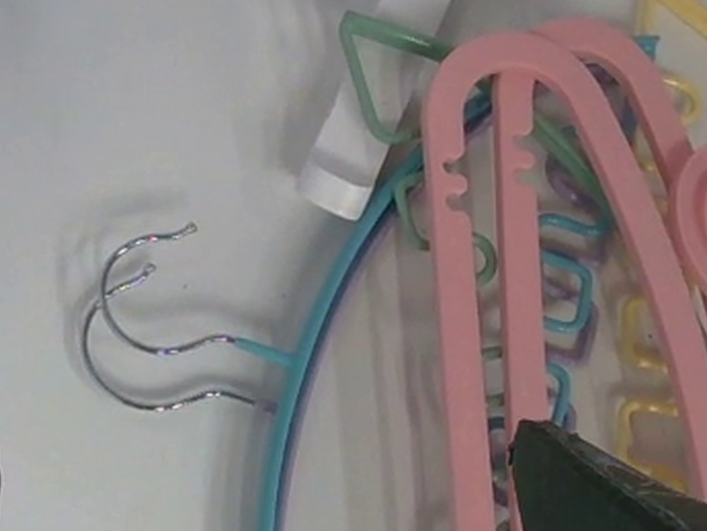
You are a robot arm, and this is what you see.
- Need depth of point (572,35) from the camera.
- 0.392 m, roughly.
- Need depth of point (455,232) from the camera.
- 0.349 m, roughly.
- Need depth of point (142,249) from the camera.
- 0.353 m, roughly.
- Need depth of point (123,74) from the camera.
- 0.376 m, roughly.
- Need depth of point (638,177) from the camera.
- 0.372 m, roughly.
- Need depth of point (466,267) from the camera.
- 0.346 m, roughly.
